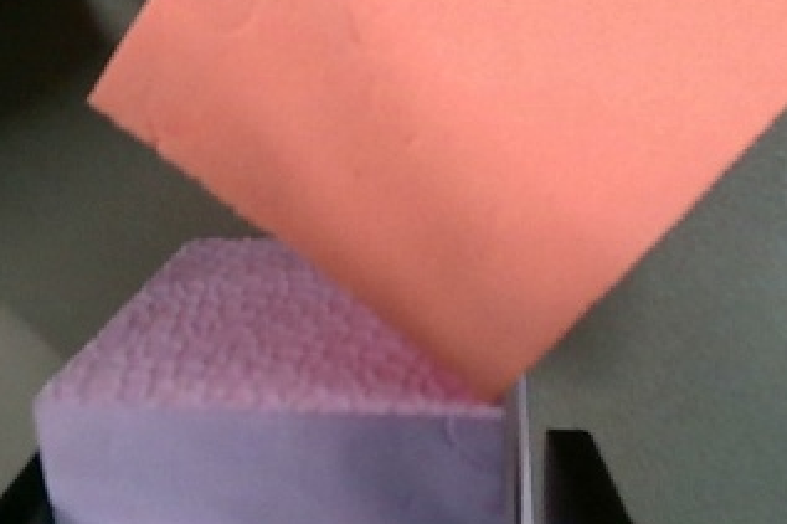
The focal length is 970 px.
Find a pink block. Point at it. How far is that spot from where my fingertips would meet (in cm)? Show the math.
Where the fingertips would meet: pixel (324, 496), depth: about 16.4 cm
Pink block: pixel (286, 495), depth: about 11.7 cm
Ahead = object depth - fingertip depth = 11.7 - 16.4 = -4.7 cm
Right of the fingertips: about -0.2 cm
Down from the fingertips: about -1.8 cm
Distance = sqrt(ahead^2 + right^2 + down^2) = sqrt((-4.7)^2 + (-0.2)^2 + (-1.8)^2) = 5.0 cm
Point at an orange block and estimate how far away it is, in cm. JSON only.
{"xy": [480, 21], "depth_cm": 9.8}
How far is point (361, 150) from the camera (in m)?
0.104
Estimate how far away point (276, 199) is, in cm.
10.7
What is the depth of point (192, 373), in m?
0.124
